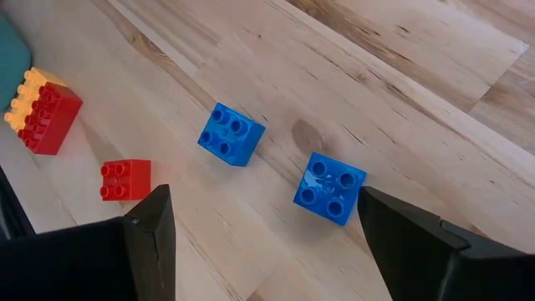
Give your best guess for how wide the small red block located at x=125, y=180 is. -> Best guess: 3.5 cm.
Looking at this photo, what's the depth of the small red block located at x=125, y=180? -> Around 20.7 cm.
